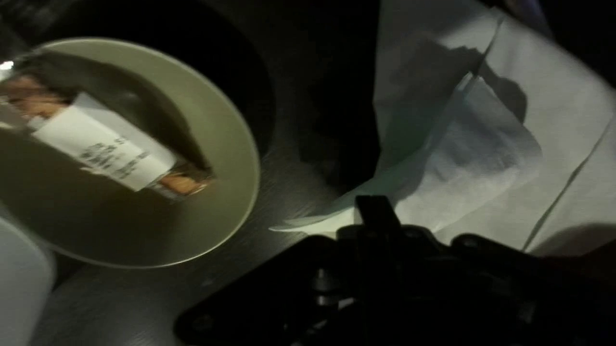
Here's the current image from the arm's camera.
Question: Is the white printed label narrow enough to fit between gripper fingers opened all the way to 2 cm?
Answer: no

Question: Would moving the white printed label left or right bring it to the horizontal centre of the image?
Answer: right

Question: To get the white printed label onto the shallow round grey bowl located at [116, 227], is the required image direction down or up?
Answer: down

